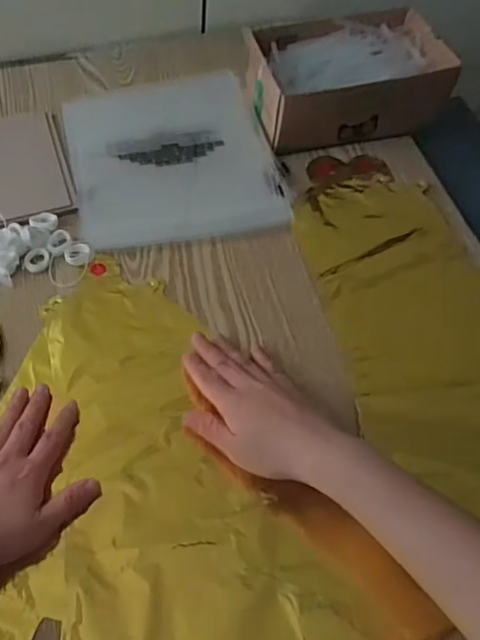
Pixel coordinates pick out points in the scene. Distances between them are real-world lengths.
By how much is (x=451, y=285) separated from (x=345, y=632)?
313mm

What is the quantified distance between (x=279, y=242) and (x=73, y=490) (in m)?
0.314

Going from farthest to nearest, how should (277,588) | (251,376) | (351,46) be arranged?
(351,46), (251,376), (277,588)

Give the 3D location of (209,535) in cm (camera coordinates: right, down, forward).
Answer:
(-2.5, 16.0, 40.5)

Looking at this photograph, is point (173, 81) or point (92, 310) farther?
point (173, 81)

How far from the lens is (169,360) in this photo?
0.481 m

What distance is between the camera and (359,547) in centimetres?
41.9

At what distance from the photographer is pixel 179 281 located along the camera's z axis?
53.6cm

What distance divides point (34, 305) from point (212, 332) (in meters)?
0.170

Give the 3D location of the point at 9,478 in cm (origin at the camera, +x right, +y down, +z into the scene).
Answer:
(-16.9, 11.7, 37.7)

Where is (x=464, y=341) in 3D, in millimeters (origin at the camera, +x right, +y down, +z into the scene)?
(183, 22, 533)

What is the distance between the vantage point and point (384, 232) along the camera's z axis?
59.5 cm

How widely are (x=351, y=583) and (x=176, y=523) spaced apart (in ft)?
0.414

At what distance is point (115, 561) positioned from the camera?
1.254 feet

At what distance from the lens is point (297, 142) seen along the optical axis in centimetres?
64.1

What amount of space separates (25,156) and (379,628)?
1.935 feet

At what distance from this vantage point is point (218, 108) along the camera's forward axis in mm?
678

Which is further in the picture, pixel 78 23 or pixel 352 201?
pixel 78 23

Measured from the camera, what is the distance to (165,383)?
18.46 inches

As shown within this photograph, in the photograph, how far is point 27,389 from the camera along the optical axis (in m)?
0.443

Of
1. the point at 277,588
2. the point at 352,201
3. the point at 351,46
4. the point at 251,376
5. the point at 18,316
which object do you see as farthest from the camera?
the point at 351,46

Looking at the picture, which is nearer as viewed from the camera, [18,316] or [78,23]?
[18,316]

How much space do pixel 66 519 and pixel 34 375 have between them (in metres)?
0.134
